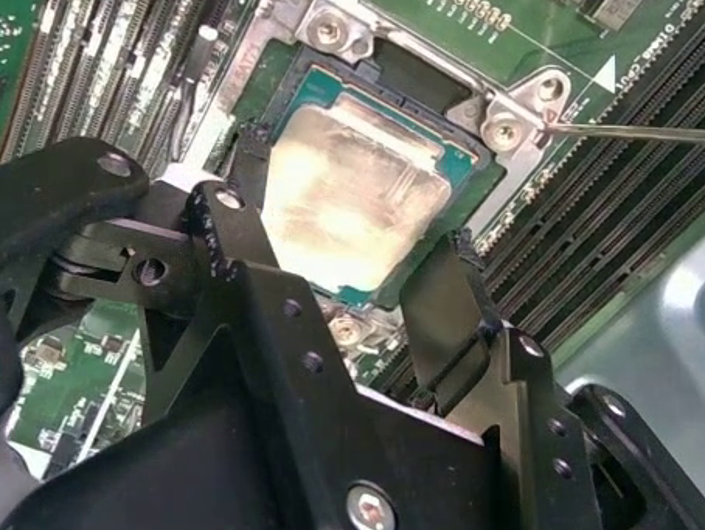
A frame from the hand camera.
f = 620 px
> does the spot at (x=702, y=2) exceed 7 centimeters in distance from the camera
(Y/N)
Y
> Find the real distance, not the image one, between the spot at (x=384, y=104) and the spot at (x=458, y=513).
Somewhere around 9 centimeters.
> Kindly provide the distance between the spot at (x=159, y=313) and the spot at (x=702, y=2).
Around 13 centimeters.
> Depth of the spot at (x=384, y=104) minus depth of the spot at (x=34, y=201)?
by 6 centimeters
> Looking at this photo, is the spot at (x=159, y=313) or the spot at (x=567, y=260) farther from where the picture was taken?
It's the spot at (x=567, y=260).
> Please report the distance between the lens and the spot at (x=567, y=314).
Somewhere near 18 centimeters.
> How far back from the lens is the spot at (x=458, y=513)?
Maybe 8 centimeters.
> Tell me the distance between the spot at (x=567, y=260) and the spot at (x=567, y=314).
Best guess: 2 centimeters.
